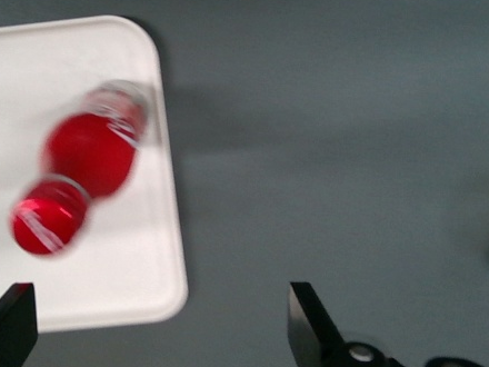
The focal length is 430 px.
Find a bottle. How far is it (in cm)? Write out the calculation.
Position in the image: (88, 151)
Edge pixels: (48, 138), (109, 195)
Size in pixels = √((109 - 48)² + (195 - 138)²) = 83 px
Real size ≈ 4.3 cm
Depth = focal length × real size / size in pixels = 430 × 4.3 / 83 = 22.3 cm
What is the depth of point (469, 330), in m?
0.41
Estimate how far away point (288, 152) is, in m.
0.35
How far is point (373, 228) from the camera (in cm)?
37.4
